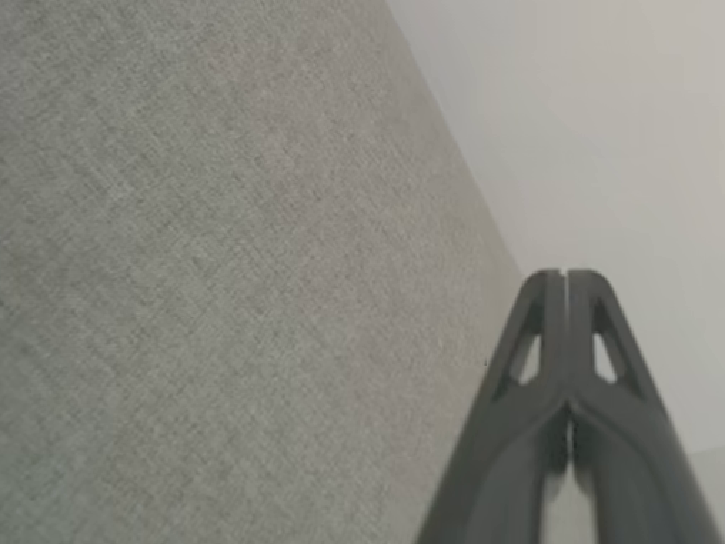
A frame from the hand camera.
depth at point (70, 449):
17.5 centimeters
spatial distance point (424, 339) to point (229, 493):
10.2 centimeters
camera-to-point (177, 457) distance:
19.3 centimeters
